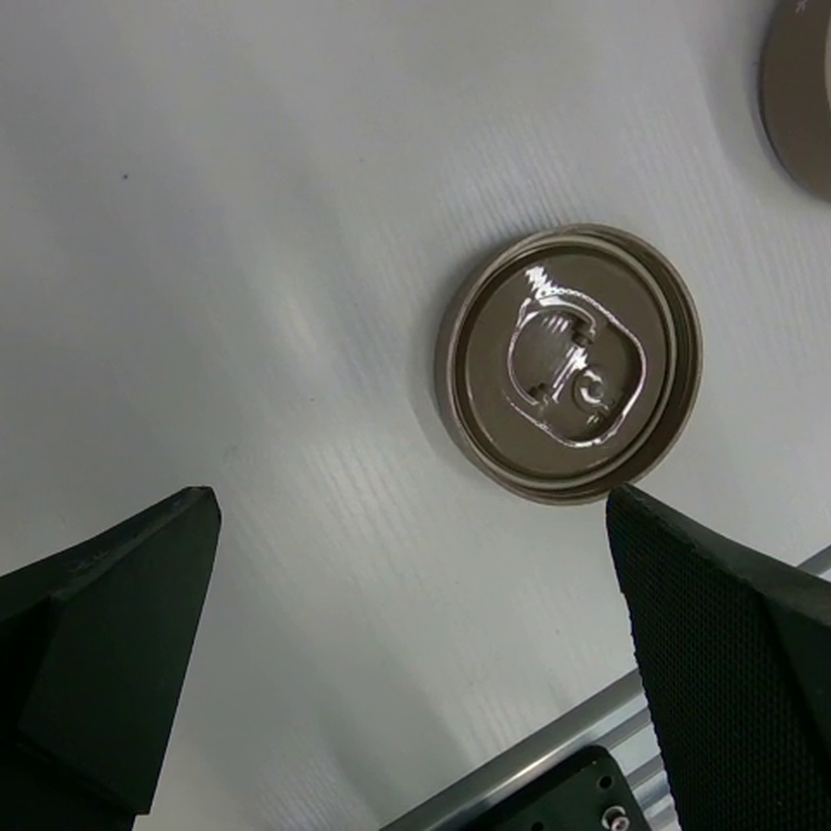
- Sideways move to line up with the flat lid at (568, 364), please.
A) 7.0 cm right
B) 7.0 cm left
- A
